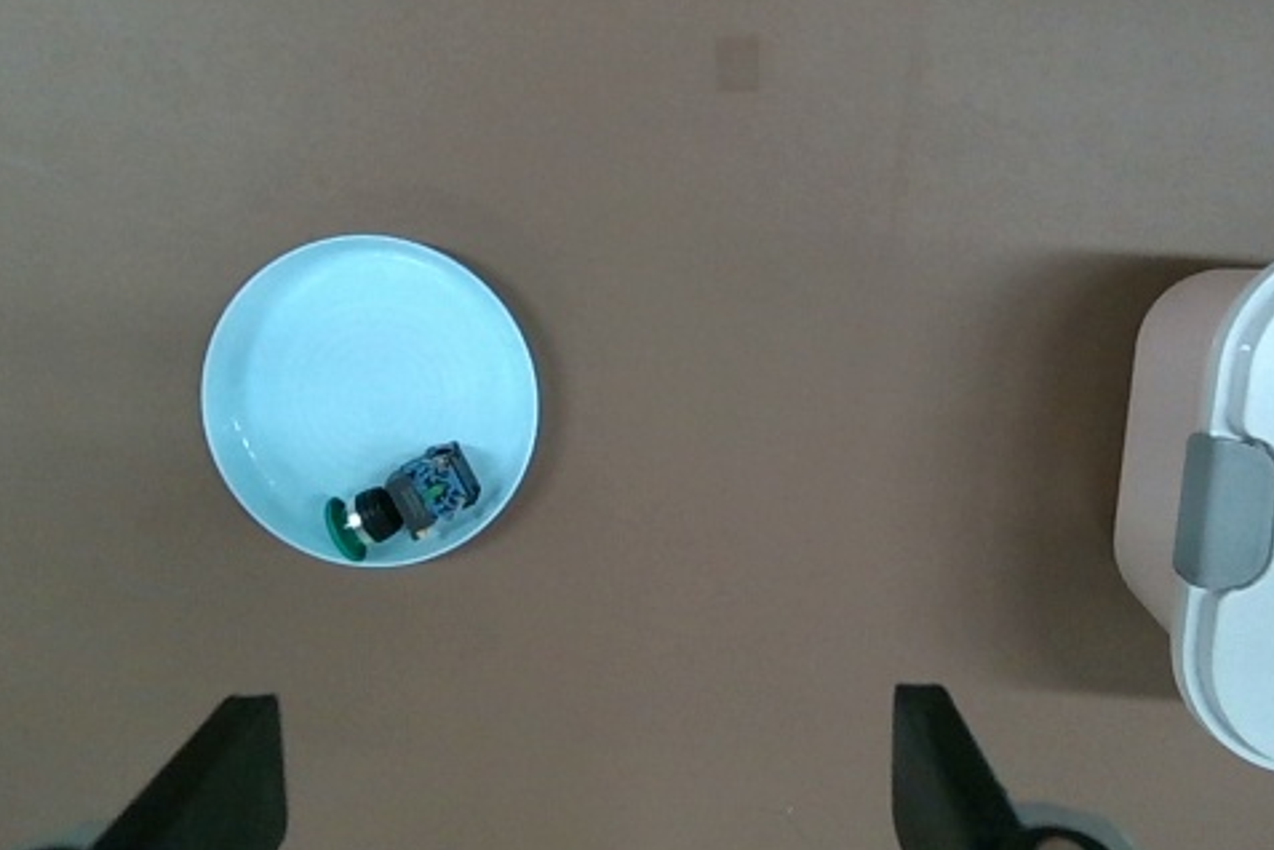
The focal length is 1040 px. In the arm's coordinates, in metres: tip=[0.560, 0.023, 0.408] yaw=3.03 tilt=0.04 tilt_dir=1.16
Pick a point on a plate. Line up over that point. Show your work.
Plate: pixel (364, 348)
Where the gripper would land: (651, 334)
Gap right in the picture ≈ -0.160 m
Gap up in the picture ≈ -0.004 m
Picture right, in the arm's axes = (cos(yaw), sin(yaw)) = (cos(3.03), sin(3.03)) = (-0.994, 0.111)
Picture up, in the arm's axes = (-sin(yaw), cos(yaw)) = (-0.111, -0.994)
Move = gap right * picture right + gap up * picture up = -0.160 * (-0.994, 0.111) + (-0.004) * (-0.111, -0.994) = (0.159, -0.014) m
Target = tip + move = (0.560, 0.023) + (0.159, -0.014) = (0.719, 0.009) m
Length of the move = sqrt(0.159^2 + (-0.014)^2) = 0.160 m
Already lined up (within 0.02 m)? 0.160 >= 0.02, so no
